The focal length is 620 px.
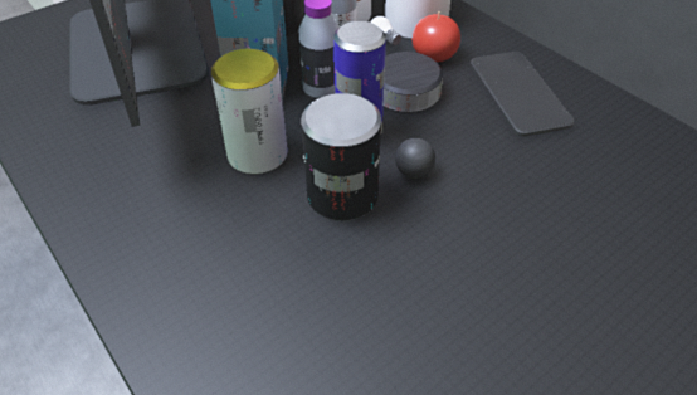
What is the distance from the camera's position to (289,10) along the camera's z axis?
0.761 meters

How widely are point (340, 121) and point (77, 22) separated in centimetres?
51.3

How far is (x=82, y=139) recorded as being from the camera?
714mm

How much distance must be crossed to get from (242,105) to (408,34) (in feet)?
1.116

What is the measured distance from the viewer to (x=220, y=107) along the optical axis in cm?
61.6

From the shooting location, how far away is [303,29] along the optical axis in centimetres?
70.5

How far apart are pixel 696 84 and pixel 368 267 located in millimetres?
681

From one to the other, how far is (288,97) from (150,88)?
171 mm

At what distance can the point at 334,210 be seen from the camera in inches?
24.10

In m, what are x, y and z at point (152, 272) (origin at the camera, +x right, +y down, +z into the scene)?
(-0.184, 0.070, 0.587)

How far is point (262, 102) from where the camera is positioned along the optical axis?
0.602 m

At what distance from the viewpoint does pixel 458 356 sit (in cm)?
52.7

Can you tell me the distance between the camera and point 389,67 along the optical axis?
29.37 inches

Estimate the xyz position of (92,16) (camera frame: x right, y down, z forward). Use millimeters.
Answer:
(-365, -257, 874)
